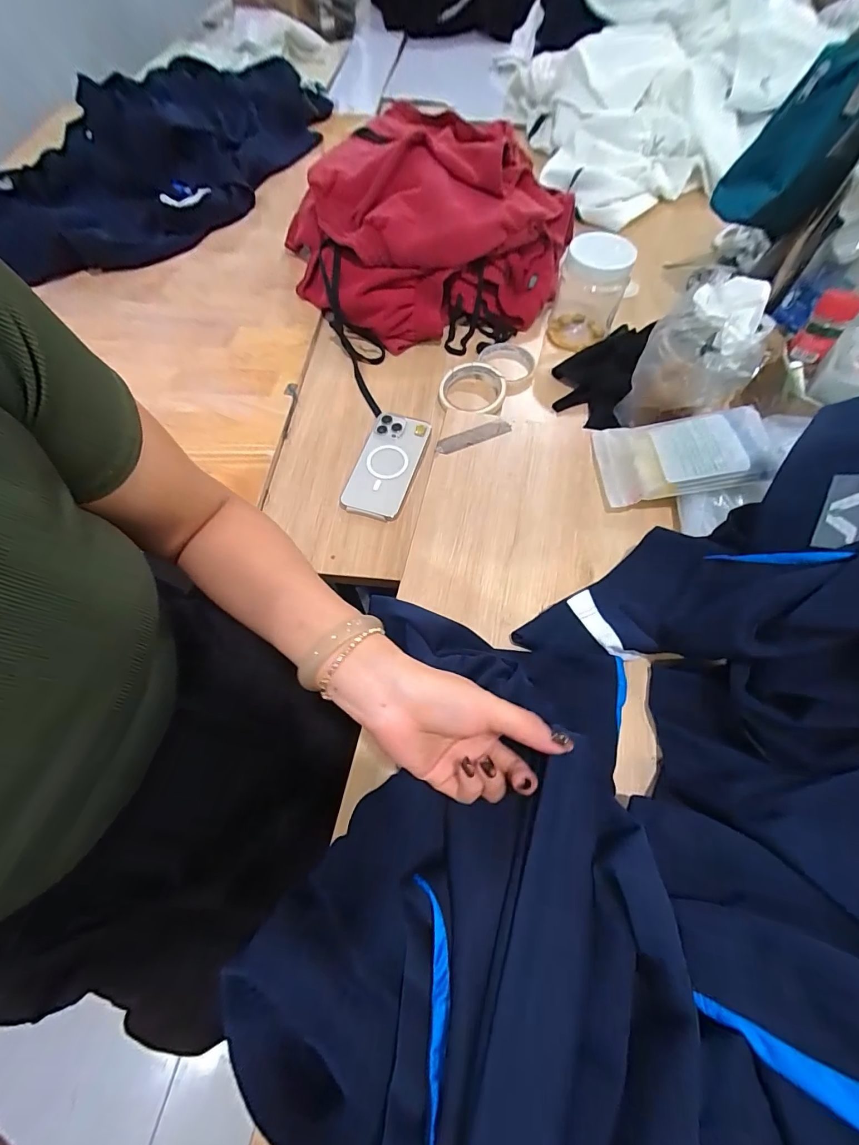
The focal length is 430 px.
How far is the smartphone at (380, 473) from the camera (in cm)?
56.2
